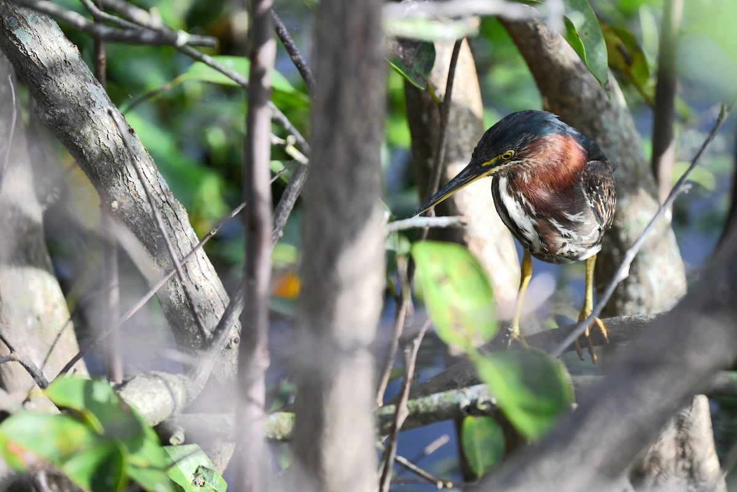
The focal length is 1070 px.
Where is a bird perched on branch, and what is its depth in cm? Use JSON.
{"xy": [545, 196], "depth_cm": 78.0}
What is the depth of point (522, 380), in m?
0.463
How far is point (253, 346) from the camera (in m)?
0.463
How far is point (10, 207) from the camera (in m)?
0.751
